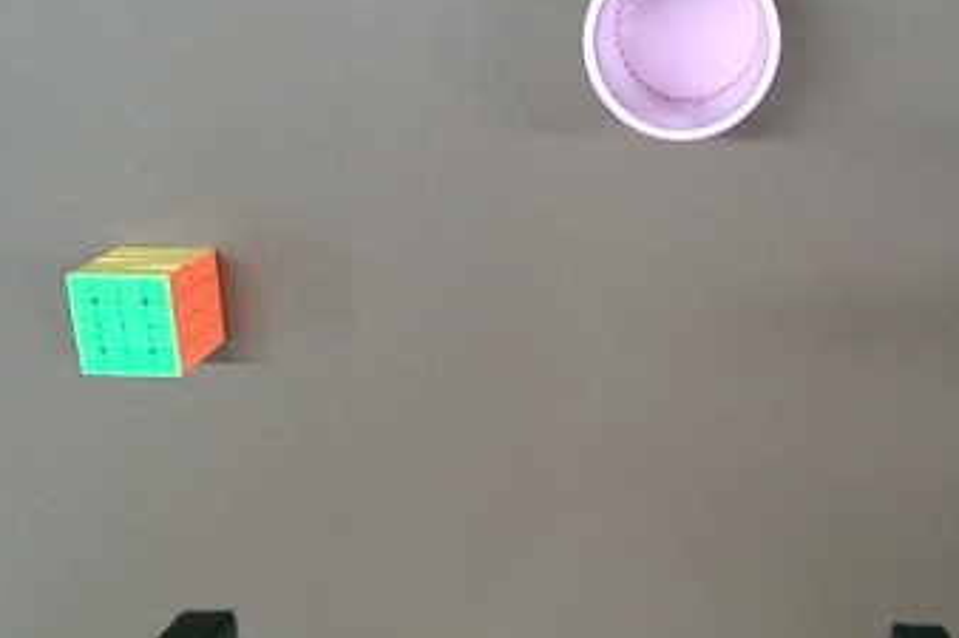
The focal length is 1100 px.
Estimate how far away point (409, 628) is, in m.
0.711
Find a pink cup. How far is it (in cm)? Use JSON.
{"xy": [685, 29], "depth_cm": 58.8}
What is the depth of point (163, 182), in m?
0.639
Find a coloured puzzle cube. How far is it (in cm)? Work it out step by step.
Pixel: (148, 299)
Edges: (146, 248), (146, 375)
Size in the image = 375 - 248 = 127 px
Physical size ≈ 7.3 cm
Distance from the camera = focal length * physical size / size in the image = 1100 * 7.3 / 127 = 63.2 cm
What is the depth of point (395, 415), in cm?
67.0
